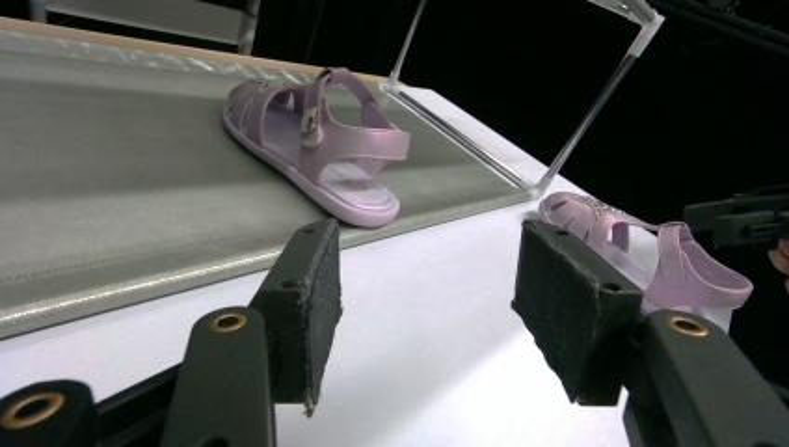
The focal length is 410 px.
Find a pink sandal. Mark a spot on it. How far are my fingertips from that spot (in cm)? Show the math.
Where the fingertips would meet: at (428, 250), depth ~ 11.4 cm
Pink sandal: at (332, 155), depth ~ 24.0 cm
Forward = object depth - fingertip depth = 24.0 - 11.4 = 12.6 cm
Right of the fingertips ~ -4.6 cm
Down from the fingertips ~ -4.8 cm
Straight-line distance = sqrt(forward**2 + right**2 + down**2) = sqrt(12.6**2 + (-4.6)**2 + (-4.8)**2) = 14.2 cm
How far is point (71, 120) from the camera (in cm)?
24.1
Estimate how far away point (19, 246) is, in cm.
16.4
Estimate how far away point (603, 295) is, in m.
0.070
